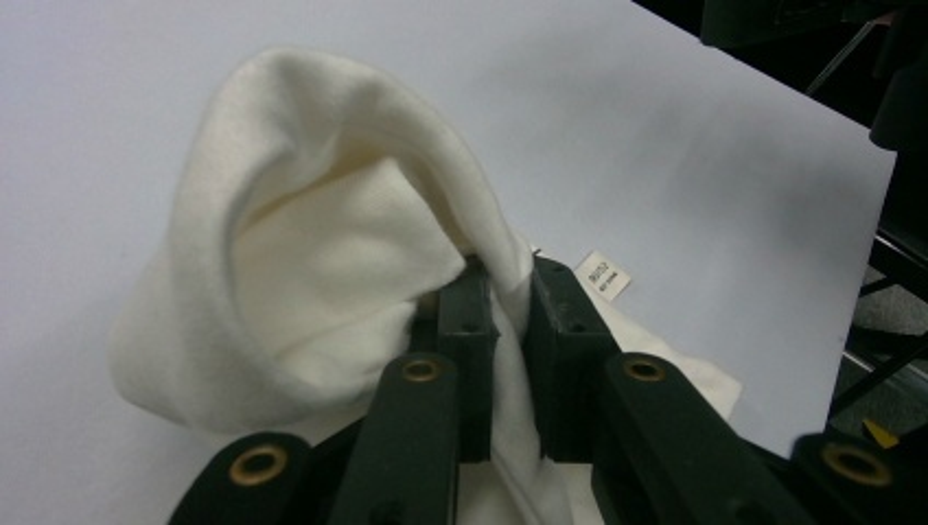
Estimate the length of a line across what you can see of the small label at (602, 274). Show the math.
Real size ≈ 2.2 cm
Edge pixels: (582, 260), (621, 289)
Size in pixels = √((621 − 582)² + (289 − 260)²) = 49 px
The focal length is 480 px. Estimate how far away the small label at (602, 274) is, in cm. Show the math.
Distance from the camera = focal length × real size / size in pixels = 480 × 2.2 / 49 = 21.6 cm
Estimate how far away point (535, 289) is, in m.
0.097
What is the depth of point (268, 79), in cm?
8.2
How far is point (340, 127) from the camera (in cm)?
9.0
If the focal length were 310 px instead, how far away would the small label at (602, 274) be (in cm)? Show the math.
Distance from the camera = focal length × real size / size in pixels = 310 × 2.2 / 49 = 13.9 cm
